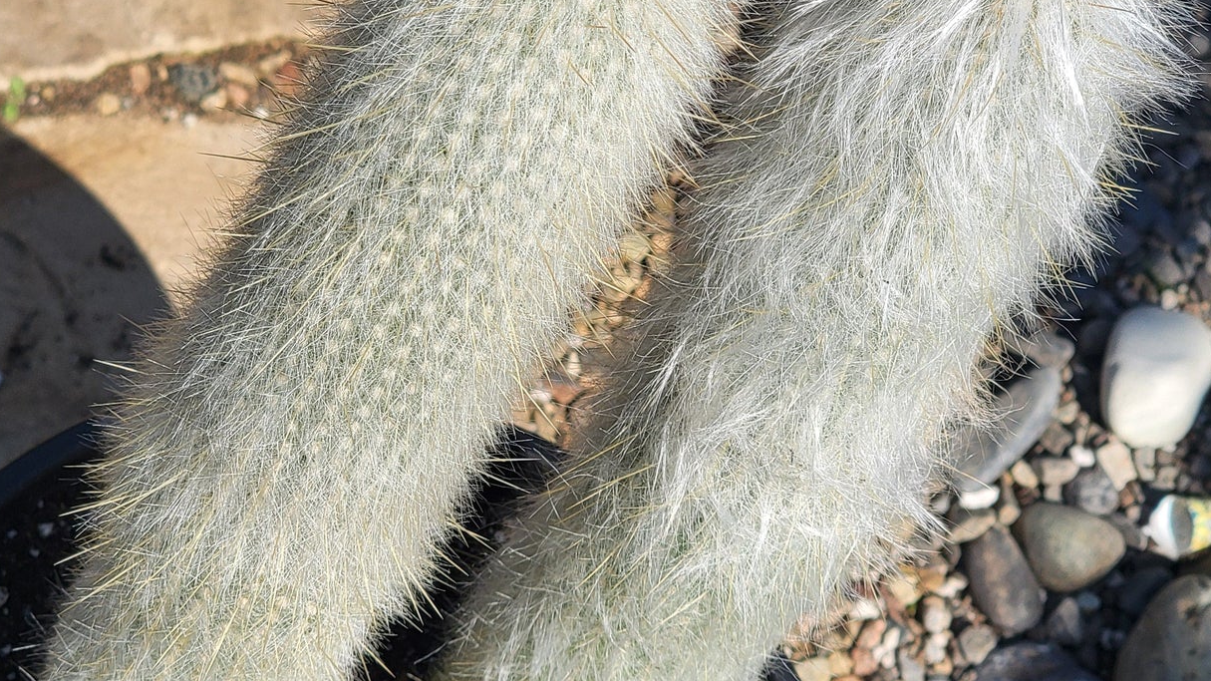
Which one is closer to the lens, the point at (155,635) or the white pebble at (1156,374), in this image? Reply in plain English. -> That's the point at (155,635).
Is the point at (462,117) or the point at (1194,459) the nearer one? Reply in plain English. -> Going with the point at (462,117).
What is the distance between the camera and the point at (237,587)? Answer in metres. Reply in plain English. -> Somewhere near 0.330 m.
need distance the white pebble at (1156,374) to the point at (1194,459)
Answer in metres. Reply in plain English. -> Roughly 0.025 m in a straight line.
How far is it from the point at (462,117) over to the point at (155,635)? Answer in metres. Reply in plain English. -> They're about 0.103 m apart.
